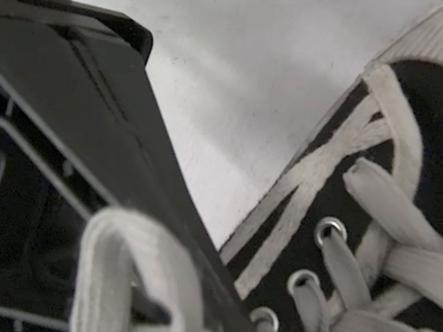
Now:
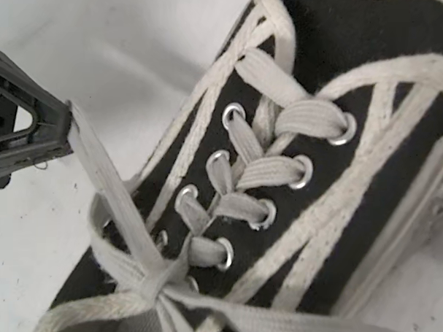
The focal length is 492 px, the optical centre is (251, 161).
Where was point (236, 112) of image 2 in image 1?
[335, 229]
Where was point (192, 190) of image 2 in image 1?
[269, 318]
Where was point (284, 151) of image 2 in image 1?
[403, 313]
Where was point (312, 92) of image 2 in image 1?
out of view
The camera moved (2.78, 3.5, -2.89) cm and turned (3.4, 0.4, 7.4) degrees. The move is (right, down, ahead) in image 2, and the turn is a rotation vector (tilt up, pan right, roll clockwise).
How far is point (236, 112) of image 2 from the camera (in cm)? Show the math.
Match in image 1: (335, 229)
Lens distortion: small, but non-square pixels can throw off triangulation
Estimated depth ≈ 15.0 cm
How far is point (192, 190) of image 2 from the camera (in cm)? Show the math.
Match in image 1: (269, 318)
Lens distortion: small, but non-square pixels can throw off triangulation
Estimated depth ≈ 15.3 cm
